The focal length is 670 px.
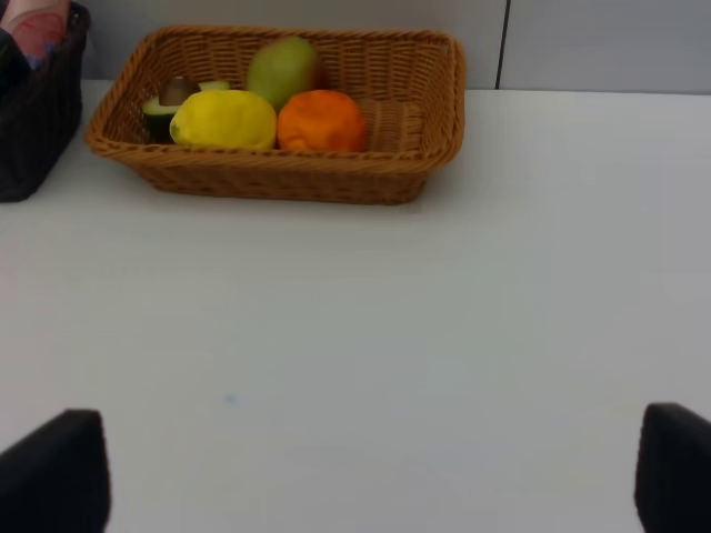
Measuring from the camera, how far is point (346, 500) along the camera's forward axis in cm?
38.7

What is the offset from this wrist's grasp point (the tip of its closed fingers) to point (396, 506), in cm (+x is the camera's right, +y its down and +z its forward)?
(2.0, 10.4, 26.4)

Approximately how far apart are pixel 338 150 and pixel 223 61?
185 mm

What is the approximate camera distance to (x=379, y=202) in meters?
0.559

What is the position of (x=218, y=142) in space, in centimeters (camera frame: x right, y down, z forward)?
(-10.7, -10.2, 53.2)

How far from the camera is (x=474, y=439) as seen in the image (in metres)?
0.412

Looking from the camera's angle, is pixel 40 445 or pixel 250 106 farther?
pixel 250 106

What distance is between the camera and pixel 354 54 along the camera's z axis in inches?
24.56

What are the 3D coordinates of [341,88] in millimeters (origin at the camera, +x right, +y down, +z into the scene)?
(-11, -175, 644)

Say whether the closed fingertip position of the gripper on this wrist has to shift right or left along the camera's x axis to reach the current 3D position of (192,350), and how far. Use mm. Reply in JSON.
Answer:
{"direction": "left", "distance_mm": 115}

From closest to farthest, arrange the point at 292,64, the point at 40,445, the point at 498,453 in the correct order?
the point at 40,445
the point at 498,453
the point at 292,64

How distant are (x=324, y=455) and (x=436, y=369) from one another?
0.096 meters

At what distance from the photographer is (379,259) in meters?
0.520

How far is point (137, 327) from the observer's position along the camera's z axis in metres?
0.479

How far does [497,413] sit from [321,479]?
11.8 centimetres

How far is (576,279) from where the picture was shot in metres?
0.501

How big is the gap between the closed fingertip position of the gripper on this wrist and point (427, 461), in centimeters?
29.7

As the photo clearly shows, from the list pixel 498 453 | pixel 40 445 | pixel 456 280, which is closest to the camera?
pixel 40 445

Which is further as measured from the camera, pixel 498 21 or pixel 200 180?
pixel 498 21

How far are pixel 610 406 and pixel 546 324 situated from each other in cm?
7.2

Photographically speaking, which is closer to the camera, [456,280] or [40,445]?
[40,445]

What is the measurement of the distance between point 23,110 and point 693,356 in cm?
52.2

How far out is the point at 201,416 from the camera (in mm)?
427

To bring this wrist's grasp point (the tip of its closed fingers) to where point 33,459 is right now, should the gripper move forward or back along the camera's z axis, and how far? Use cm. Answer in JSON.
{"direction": "back", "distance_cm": 2.5}

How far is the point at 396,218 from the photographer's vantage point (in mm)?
552

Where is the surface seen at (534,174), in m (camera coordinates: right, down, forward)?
(0.159, -0.084, 0.586)

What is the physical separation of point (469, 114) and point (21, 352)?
0.441m
